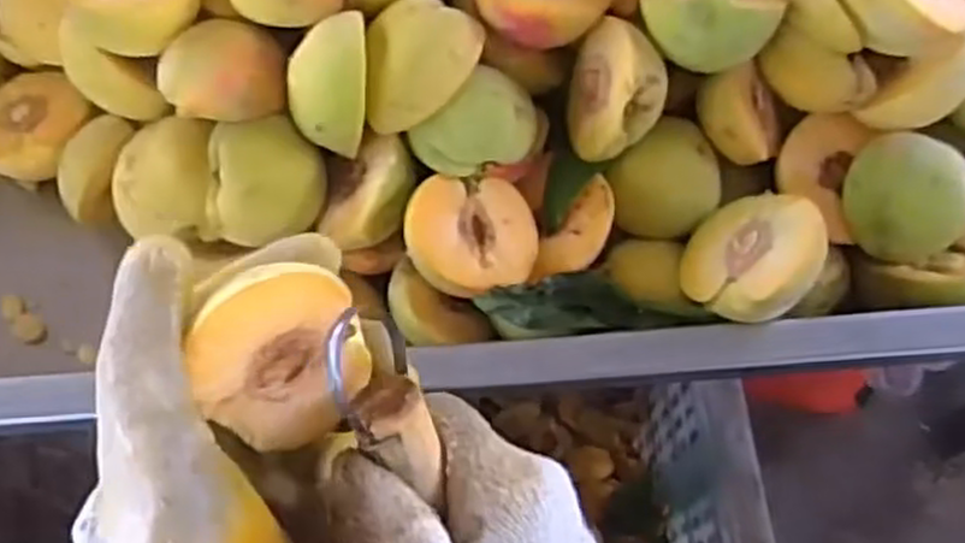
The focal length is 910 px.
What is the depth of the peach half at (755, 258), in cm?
40.2
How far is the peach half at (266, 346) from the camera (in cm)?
28.9
